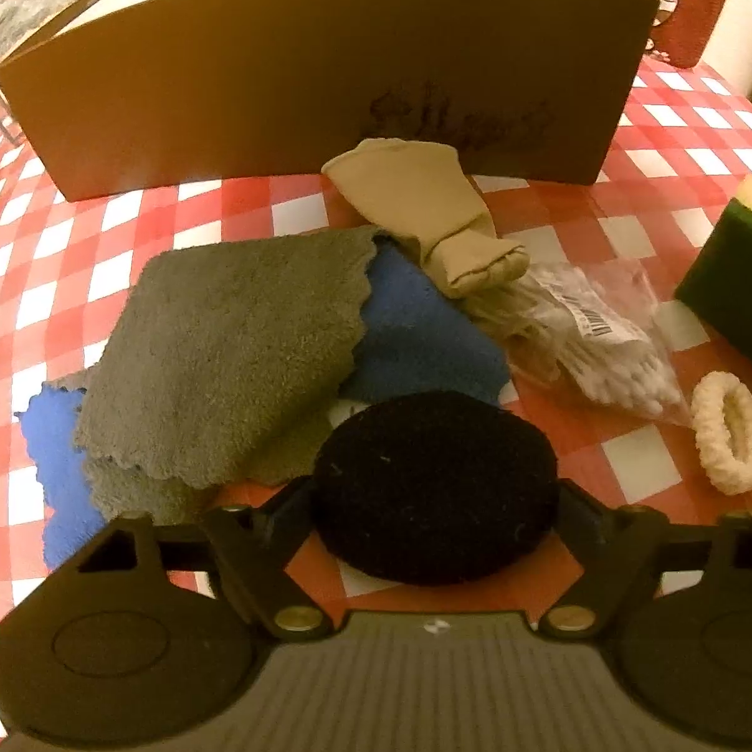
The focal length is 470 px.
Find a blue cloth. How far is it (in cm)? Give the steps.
Position in the image: (432, 338)
Edges: (361, 317), (497, 347)
Apparent size = sqrt((497 - 361)^2 + (347 - 317)^2) = 139 px
Actual size: about 5.3 cm
Depth = focal length * actual size / apparent size = 470 * 5.3 / 139 = 17.9 cm
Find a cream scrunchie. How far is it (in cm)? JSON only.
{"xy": [731, 435], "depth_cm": 17.0}
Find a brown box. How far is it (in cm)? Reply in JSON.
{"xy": [326, 83], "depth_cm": 18.2}
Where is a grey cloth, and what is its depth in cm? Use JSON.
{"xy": [225, 362], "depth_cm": 15.2}
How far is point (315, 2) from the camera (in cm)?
14.2
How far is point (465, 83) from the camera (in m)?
0.184
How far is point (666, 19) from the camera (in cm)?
28.9
